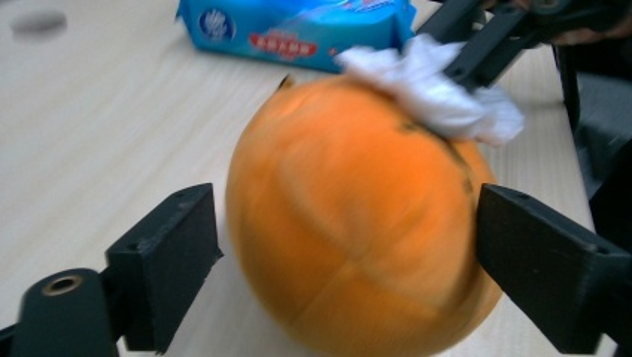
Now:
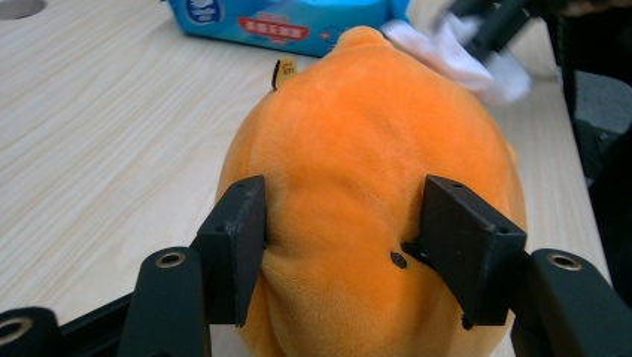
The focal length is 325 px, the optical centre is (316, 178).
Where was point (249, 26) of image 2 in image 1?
[260, 42]
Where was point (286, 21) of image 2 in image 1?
[296, 38]
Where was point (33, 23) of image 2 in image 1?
[56, 41]
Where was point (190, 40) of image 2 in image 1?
[202, 56]
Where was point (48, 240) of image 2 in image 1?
[75, 250]
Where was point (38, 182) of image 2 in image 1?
[64, 195]
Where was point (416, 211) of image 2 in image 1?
moved
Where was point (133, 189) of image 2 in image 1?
[152, 202]
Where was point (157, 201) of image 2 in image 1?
hidden
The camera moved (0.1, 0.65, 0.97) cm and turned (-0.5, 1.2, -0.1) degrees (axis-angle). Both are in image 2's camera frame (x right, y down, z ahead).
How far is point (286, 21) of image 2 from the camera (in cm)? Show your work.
Match in image 1: (296, 38)
Lens distortion: small
With the camera's turn undone = (296, 38) rotated by (0.5, -1.2, 0.1) degrees = (289, 34)
Parallax in y = 34 - 21 = 13 px
Pixels from centre = 34 - 178 = -144 px
Depth = (focal length * move down - pixels from centre * move ahead) / parallax = (325 * 0.65 - (-144) * 0.97) / 13 = (211.25 - (-139.68)) / 13 = 350.93 / 13 = 27.0 cm
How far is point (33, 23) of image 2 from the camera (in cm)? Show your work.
Match in image 1: (56, 41)
Lens distortion: small
With the camera's turn undone = (56, 41) rotated by (0.5, -1.2, 0.1) degrees = (44, 35)
Parallax in y = 35 - 23 = 12 px
Pixels from centre = 35 - 178 = -143 px
Depth = (focal length * move down - pixels from centre * move ahead) / parallax = (325 * 0.65 - (-143) * 0.97) / 12 = (211.25 - (-138.71)) / 12 = 349.96 / 12 = 29.2 cm
